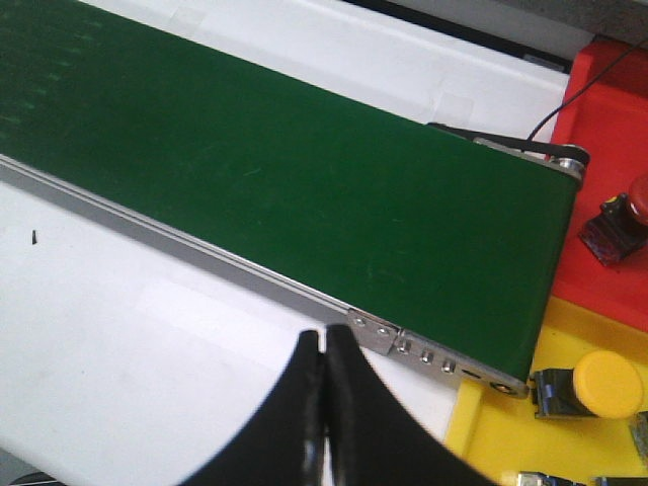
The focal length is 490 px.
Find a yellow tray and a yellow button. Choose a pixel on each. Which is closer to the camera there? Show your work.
Yellow tray: at (496, 434), depth ≈ 33.7 cm
Yellow button: at (609, 385), depth ≈ 27.6 cm
Comparison: 27.6 < 33.7
Closer to the camera: yellow button
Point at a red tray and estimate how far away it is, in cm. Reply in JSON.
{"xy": [605, 122], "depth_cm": 44.6}
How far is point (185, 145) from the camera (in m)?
0.354
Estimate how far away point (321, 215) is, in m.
0.331
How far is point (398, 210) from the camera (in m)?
0.332
